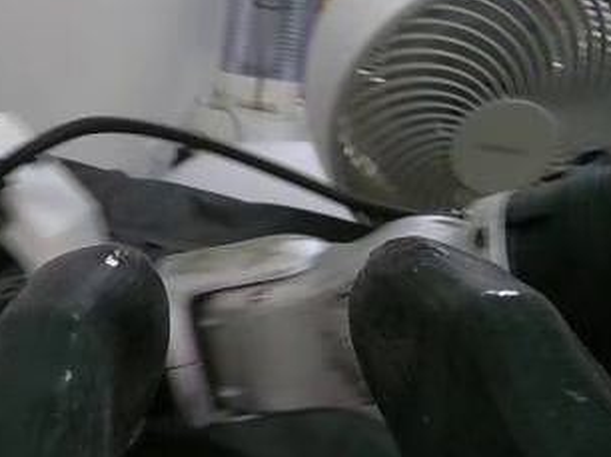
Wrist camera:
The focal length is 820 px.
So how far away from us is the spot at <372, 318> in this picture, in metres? 0.093 m.
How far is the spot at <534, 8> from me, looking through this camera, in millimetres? 524 mm.
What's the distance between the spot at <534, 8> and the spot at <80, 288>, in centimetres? 49.3 cm.
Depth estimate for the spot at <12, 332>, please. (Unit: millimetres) 70 mm.
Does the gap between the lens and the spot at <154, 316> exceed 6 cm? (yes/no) Yes.
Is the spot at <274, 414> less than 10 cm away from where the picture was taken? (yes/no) No.
